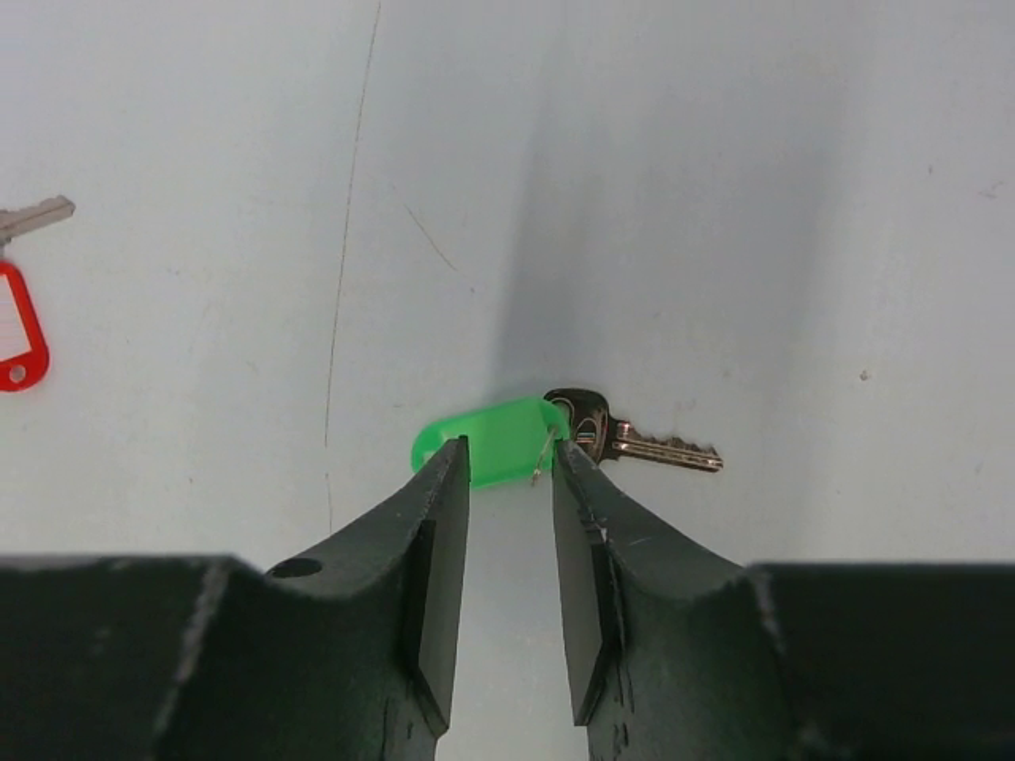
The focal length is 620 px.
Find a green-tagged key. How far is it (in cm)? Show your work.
Location: (513, 435)
Opposite edges: (485, 408), (496, 482)
Apparent span = sqrt((496 - 485)**2 + (482 - 408)**2) = 75 px
Real span ~ 2.2 cm
Depth = focal length * real span / apparent span = 620 * 2.2 / 75 = 18.2 cm
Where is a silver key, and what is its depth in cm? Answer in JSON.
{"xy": [608, 436], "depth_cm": 18.1}
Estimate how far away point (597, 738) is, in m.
0.079
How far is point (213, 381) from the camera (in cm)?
20.5
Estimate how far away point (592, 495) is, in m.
0.105
